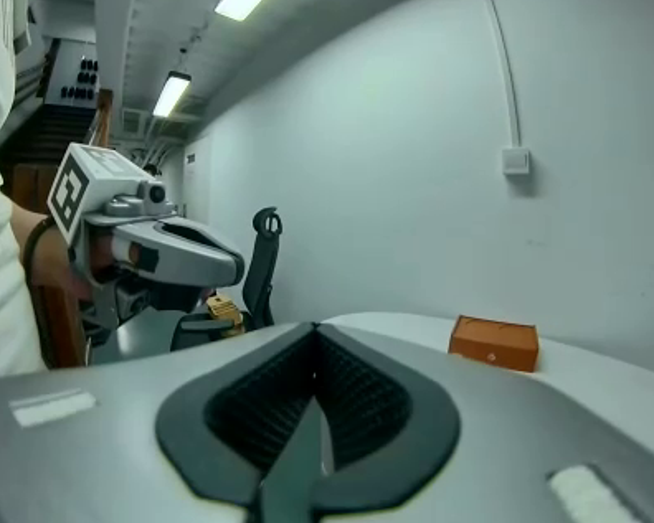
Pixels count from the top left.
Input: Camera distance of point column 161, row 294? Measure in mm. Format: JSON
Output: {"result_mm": 224}
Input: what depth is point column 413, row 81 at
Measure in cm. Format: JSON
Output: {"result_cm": 90.0}
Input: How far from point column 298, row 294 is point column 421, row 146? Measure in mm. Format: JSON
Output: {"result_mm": 1244}
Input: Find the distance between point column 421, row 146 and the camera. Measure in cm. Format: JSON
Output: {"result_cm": 95.1}
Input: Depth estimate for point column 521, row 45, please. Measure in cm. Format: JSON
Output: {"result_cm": 55.2}
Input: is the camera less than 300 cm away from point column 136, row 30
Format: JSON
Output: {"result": true}
